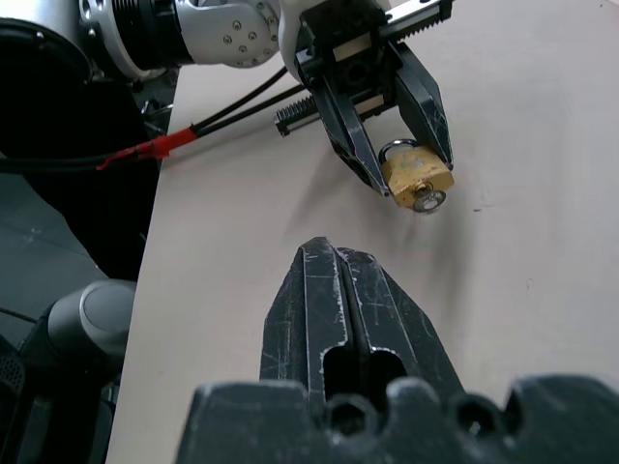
The distance from the camera to the spot at (x=20, y=36) is 0.224 m.
Taking depth into account, the spot at (x=366, y=157) and the spot at (x=117, y=299) are 0.295 m apart.
The distance between the lens and the spot at (x=496, y=144) is 0.230 m.
The depth of the spot at (x=117, y=299) exceeds that of the spot at (x=366, y=157) by 0.192 m.
The distance between the lens and the spot at (x=204, y=297) is 0.226 m.
Of the spot at (x=439, y=145) and the spot at (x=254, y=42), the camera is farther from the spot at (x=254, y=42).
